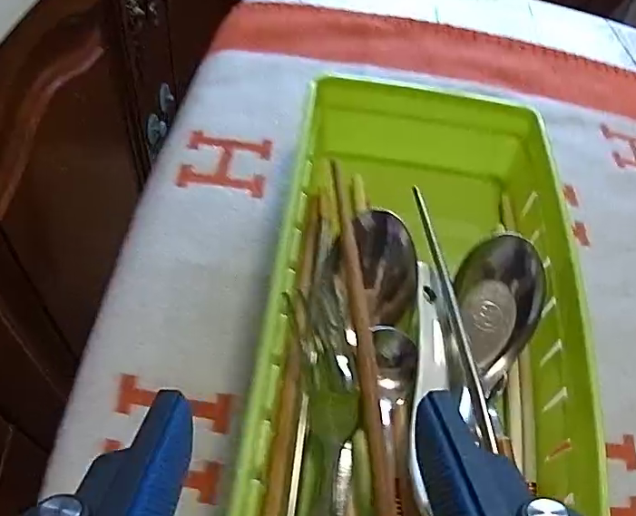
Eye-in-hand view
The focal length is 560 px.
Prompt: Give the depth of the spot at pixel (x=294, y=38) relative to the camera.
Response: 369 millimeters

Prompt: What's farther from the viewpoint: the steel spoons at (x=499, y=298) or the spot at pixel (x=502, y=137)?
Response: the spot at pixel (x=502, y=137)

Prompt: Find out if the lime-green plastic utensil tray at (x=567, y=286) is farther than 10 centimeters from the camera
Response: yes

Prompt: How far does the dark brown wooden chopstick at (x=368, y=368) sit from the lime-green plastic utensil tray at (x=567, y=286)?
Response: 86 millimeters

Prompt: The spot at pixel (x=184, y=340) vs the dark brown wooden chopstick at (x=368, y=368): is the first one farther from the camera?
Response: yes

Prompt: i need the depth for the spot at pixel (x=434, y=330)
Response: 215 millimeters

